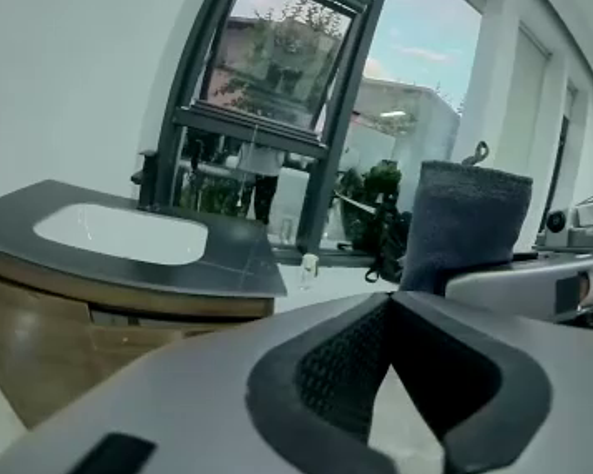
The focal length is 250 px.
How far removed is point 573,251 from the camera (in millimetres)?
104

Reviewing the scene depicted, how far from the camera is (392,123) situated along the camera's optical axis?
1330mm

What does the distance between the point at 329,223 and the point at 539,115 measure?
2.114 metres

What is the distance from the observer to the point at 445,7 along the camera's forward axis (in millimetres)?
1037

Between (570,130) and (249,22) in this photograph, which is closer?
(249,22)

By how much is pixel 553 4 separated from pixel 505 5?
1.895ft

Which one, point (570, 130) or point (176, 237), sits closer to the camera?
point (176, 237)

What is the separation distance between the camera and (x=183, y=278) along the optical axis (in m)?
0.573

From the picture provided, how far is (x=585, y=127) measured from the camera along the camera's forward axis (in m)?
1.308

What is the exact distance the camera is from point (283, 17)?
39.04 inches

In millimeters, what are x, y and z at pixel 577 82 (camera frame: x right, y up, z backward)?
(2817, 1483, -1165)

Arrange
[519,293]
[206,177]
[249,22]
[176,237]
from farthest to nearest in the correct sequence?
1. [206,177]
2. [249,22]
3. [176,237]
4. [519,293]

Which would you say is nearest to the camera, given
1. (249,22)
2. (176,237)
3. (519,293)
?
(519,293)

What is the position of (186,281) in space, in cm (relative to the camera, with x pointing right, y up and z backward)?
(-23.2, -9.8, -56.5)

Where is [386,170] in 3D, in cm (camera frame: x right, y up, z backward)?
(54.4, 40.4, -145.5)

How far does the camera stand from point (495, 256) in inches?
4.30

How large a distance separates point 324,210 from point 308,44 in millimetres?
881

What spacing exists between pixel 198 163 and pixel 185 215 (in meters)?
0.529

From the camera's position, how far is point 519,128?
4.486 ft

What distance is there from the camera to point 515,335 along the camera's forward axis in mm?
59

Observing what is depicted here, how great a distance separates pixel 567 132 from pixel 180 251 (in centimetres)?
346.2

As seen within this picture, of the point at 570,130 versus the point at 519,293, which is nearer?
the point at 519,293

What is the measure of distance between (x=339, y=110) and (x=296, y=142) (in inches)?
10.78
